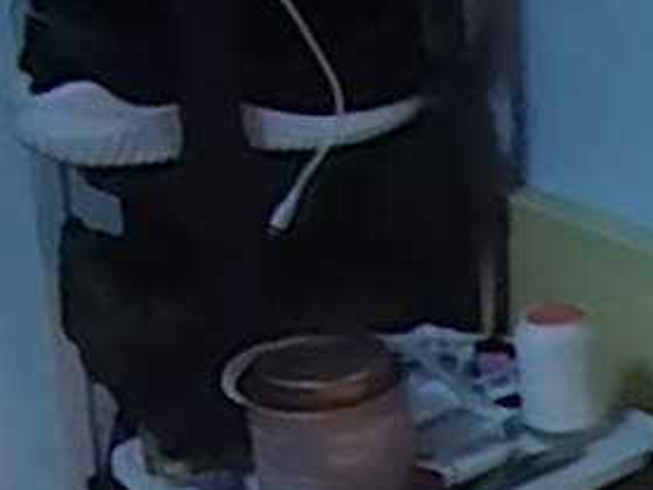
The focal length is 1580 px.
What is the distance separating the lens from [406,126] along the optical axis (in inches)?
39.96

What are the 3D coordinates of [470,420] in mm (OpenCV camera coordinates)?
(83, 102, 911)

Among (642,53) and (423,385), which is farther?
(642,53)

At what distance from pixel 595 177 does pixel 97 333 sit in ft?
1.187

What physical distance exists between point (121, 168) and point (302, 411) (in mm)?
233

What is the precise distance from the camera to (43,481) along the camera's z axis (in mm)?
1458

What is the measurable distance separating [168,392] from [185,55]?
0.709 ft

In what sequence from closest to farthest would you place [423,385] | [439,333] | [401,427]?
[401,427], [423,385], [439,333]

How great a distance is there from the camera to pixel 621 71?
3.453ft

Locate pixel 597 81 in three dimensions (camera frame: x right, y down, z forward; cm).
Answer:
(18.3, -11.1, 105.9)

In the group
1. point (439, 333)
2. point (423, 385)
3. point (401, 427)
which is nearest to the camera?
point (401, 427)

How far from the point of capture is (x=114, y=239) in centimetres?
111.7

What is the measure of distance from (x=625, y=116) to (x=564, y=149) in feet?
0.156

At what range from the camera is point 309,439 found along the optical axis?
834 millimetres

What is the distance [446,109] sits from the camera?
107.0 centimetres

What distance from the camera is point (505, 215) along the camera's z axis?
1.088 meters

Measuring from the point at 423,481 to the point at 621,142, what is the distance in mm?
326

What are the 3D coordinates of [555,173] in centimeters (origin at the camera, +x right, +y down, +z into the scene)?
(15.6, -4.9, 107.2)

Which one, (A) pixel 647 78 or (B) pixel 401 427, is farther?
(A) pixel 647 78

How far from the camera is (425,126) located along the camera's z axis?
1067 mm

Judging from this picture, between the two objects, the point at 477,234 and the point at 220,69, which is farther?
the point at 477,234

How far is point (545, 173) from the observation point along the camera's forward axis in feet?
3.531

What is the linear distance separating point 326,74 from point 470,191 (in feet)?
0.653
